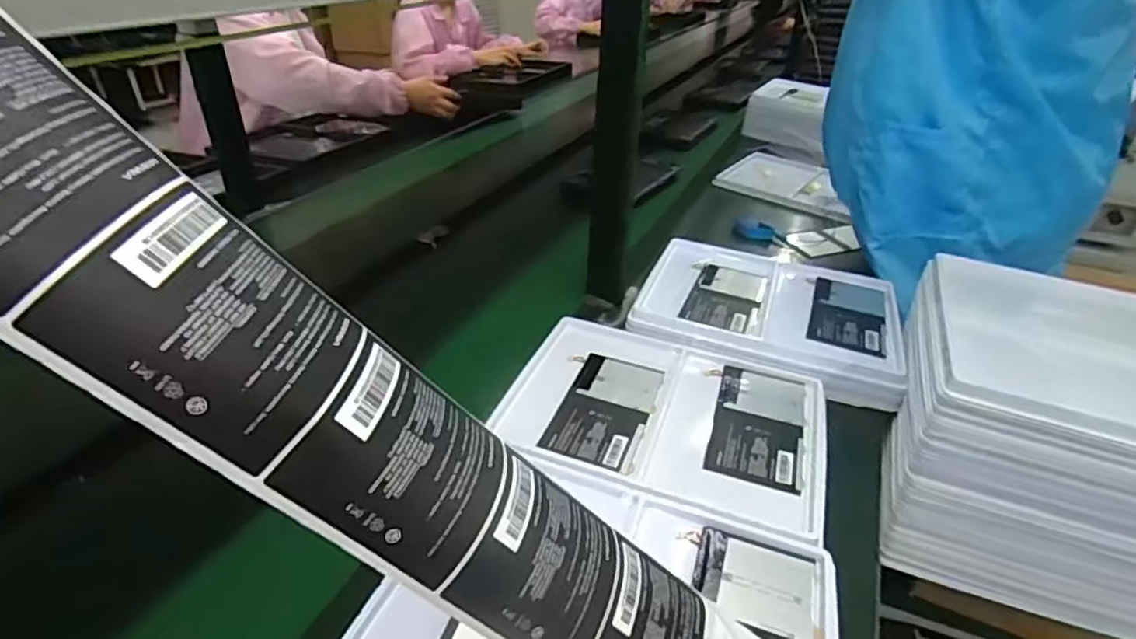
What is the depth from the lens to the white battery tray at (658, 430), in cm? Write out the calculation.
Edges: (497, 404), (825, 505)
Physical size across the line of sight ≈ 36.0 cm
Size in pixels = √((825 - 497)² + (505 - 404)²) = 343 px
Focal length ≈ 610 px
Distance from the camera = focal length · physical size / size in pixels = 610 · 36.0 / 343 = 64.0 cm
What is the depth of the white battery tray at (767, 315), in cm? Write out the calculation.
Edges: (638, 291), (905, 358)
Physical size across the line of sight ≈ 36.6 cm
Size in pixels = √((905 - 638)² + (358 - 291)²) = 275 px
Distance from the camera = focal length · physical size / size in pixels = 610 · 36.6 / 275 = 81.2 cm
